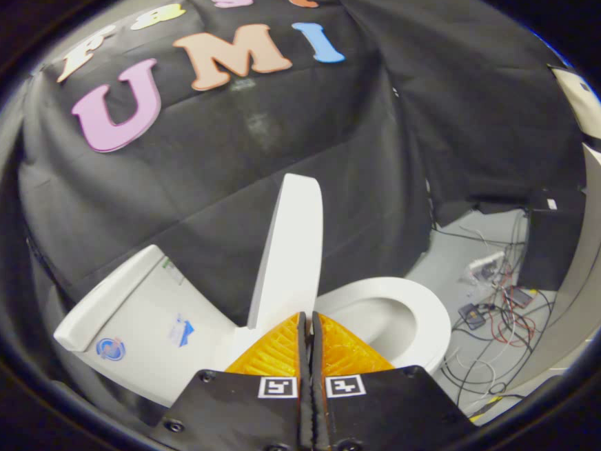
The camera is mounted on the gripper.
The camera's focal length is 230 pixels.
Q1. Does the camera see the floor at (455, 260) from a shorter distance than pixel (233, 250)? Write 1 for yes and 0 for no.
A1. 0

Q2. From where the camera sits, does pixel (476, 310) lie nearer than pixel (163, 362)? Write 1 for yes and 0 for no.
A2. 0

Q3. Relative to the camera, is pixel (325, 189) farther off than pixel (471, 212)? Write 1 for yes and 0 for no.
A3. 0

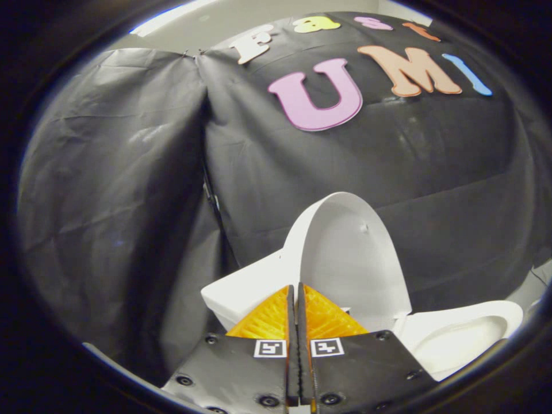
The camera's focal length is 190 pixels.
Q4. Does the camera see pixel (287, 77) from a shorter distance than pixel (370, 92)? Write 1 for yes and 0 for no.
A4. 0

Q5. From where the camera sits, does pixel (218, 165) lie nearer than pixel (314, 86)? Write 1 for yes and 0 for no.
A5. 0

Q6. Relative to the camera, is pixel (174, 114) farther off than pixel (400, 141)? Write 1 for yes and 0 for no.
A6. 1

